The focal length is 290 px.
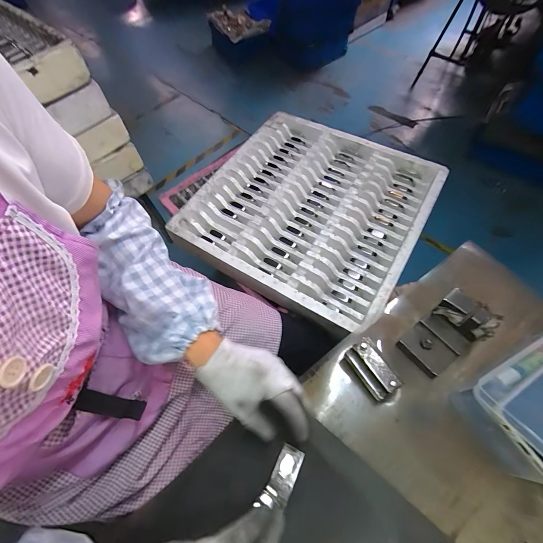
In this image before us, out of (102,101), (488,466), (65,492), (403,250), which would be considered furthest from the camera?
(102,101)

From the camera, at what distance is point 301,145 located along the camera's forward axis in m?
0.91

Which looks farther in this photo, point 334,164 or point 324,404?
point 334,164

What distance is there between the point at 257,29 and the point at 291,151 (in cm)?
210.3

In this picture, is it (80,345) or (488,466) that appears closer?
(80,345)

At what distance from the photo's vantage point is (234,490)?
33.5cm

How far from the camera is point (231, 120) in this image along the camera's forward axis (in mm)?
2022

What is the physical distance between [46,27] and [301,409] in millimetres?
961

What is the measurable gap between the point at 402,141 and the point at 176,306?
2.09m

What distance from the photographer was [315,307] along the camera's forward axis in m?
0.61

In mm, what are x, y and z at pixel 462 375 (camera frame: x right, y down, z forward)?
(260, 142, 393)

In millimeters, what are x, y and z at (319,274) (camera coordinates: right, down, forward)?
(107, 6, 649)

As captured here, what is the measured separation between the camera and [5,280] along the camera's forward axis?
0.641 feet

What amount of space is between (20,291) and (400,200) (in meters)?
0.81

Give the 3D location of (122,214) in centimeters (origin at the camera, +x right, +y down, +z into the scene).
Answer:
(-18.7, -7.2, 36.2)

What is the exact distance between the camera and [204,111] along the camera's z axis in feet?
7.19

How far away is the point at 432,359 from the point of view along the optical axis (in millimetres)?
386

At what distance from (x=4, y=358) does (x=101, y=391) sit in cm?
19.3

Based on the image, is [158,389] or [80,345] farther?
[158,389]

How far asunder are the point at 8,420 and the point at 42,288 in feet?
0.31

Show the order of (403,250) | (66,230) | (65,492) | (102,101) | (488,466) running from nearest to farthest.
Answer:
(66,230) → (488,466) → (65,492) → (403,250) → (102,101)

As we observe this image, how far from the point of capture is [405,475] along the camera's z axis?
1.115ft

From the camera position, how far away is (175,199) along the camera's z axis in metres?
0.92
